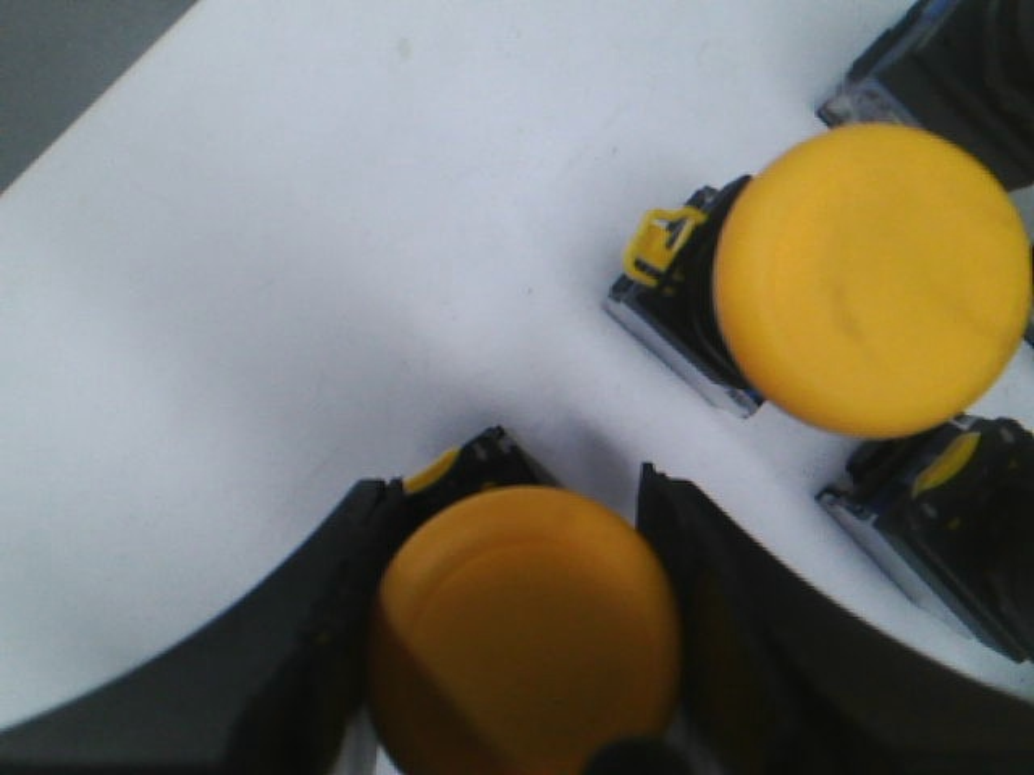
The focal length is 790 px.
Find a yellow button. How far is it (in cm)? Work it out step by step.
Location: (874, 257)
Edge pixels: (872, 125), (872, 436)
Apparent size = 436 - 125 = 311 px
Physical size ≈ 3.8 cm
Depth = focal length · physical size / apparent size = 790 · 3.8 / 311 = 9.7 cm
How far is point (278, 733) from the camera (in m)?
0.066
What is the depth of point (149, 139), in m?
0.163
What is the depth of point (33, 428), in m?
0.161
